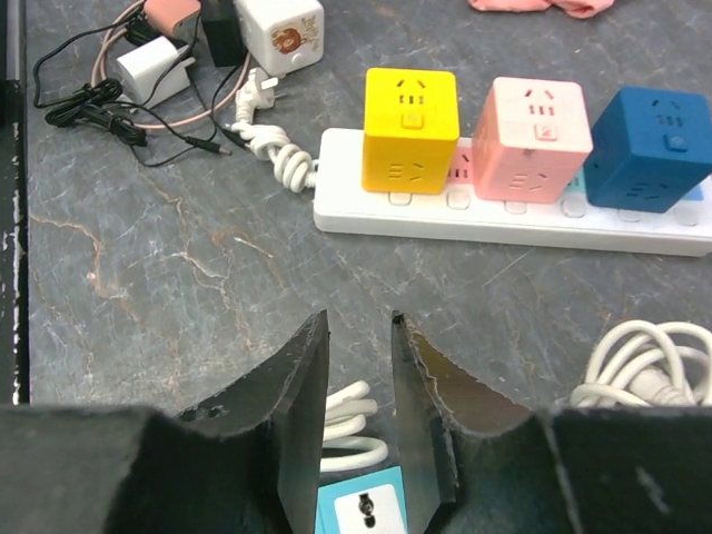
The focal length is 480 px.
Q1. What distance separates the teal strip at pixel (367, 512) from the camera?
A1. About 10.1 inches

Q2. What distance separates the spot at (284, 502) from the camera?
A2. About 2.7 inches

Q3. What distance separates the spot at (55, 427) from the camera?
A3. About 1.3 inches

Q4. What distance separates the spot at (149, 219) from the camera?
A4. About 14.4 inches

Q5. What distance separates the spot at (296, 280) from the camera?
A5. About 13.7 inches

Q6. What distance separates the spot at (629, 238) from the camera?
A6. About 13.4 inches

